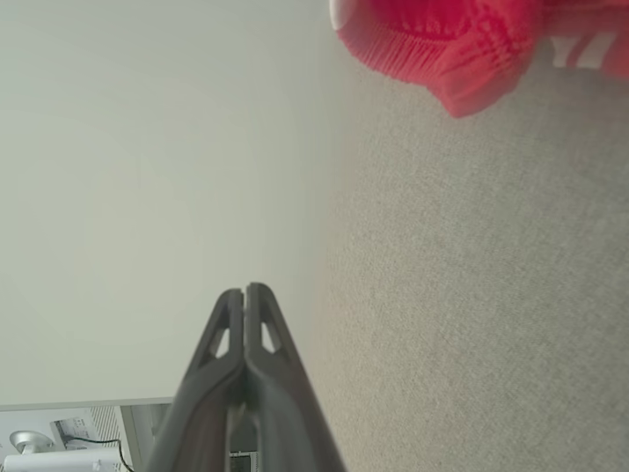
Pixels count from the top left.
* **sensor-to-spot at pixel [558, 416] distance:** 17.2 centimeters
* **camera proximity the spot at pixel [618, 18] vs the spot at pixel [530, 259]:** the spot at pixel [618, 18]
* **range to the spot at pixel [505, 132]:** 19.1 centimeters
* **the spot at pixel [567, 408] z-depth:** 16.7 centimeters
* **measured depth of the spot at pixel [564, 219]:** 16.6 centimeters
* **the spot at pixel [548, 260] z distance from camera:** 17.3 centimeters
* **line length the spot at pixel [558, 416] to the spot at pixel [548, 260]:** 5.9 centimeters
